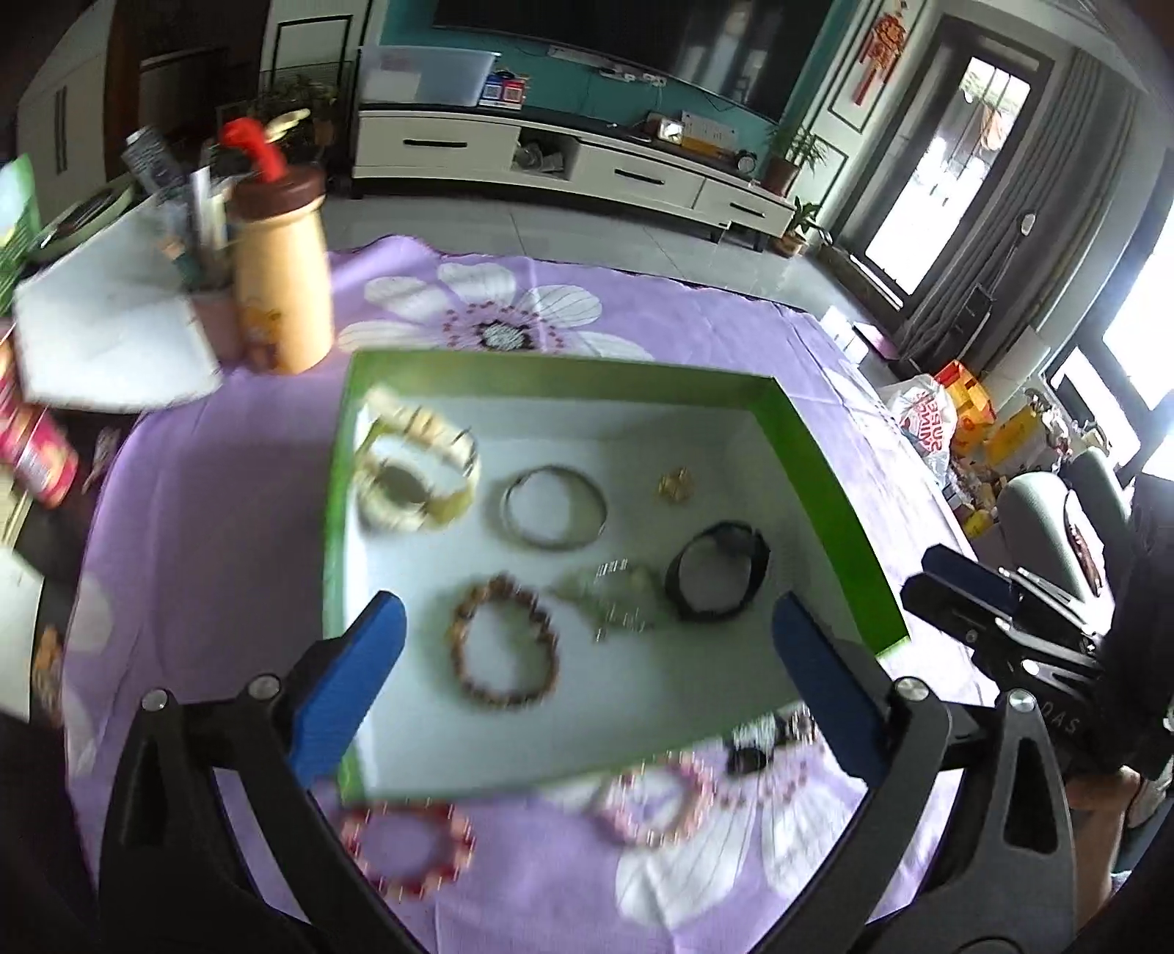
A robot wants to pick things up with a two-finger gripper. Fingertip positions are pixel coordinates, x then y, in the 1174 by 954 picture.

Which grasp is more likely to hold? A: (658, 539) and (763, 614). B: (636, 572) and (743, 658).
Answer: A

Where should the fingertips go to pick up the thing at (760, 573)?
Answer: [[674, 533], [749, 626]]

